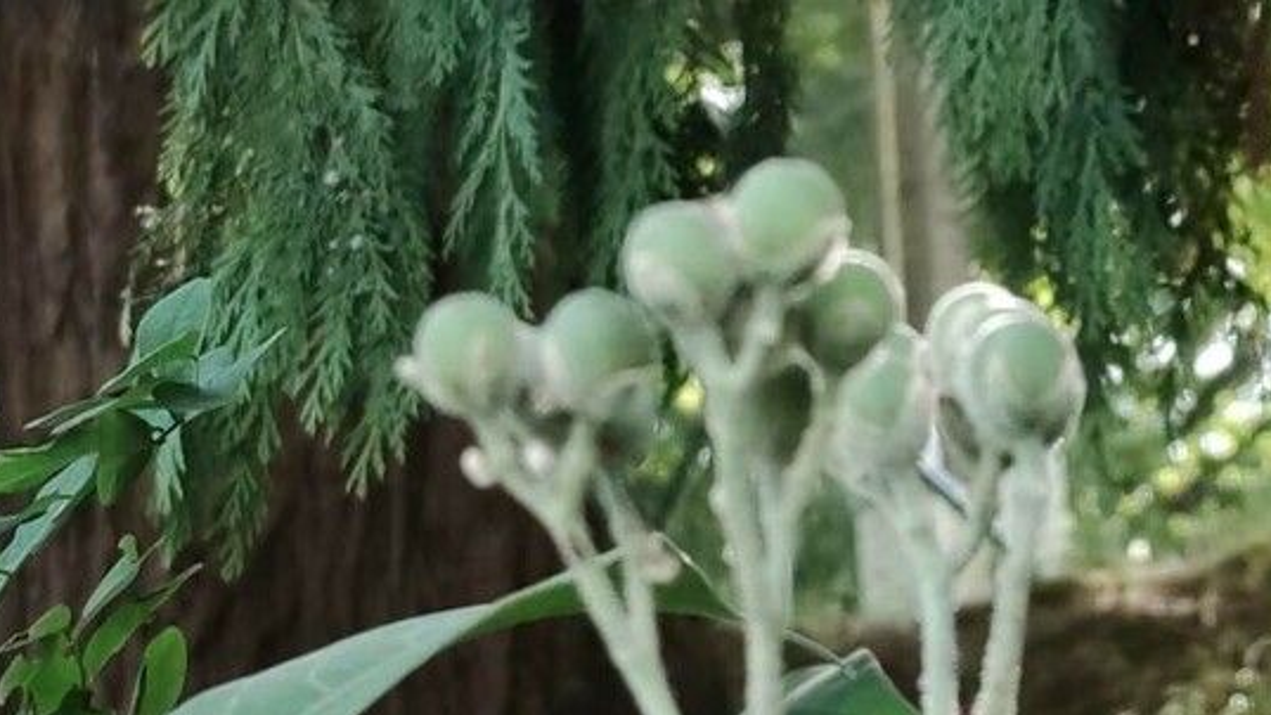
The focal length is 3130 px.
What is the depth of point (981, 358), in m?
0.283
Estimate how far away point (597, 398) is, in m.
0.283
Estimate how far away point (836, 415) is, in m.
0.290
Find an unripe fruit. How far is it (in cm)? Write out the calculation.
Location: (884, 408)
Opposite edges: (862, 474), (910, 327)
Size in the image = sqrt((910 - 862)**2 + (474 - 327)**2) = 155 px
True size ~ 1.4 cm
Distance from the camera = focal length * true size / size in the image = 3130 * 1.4 / 155 = 28.3 cm
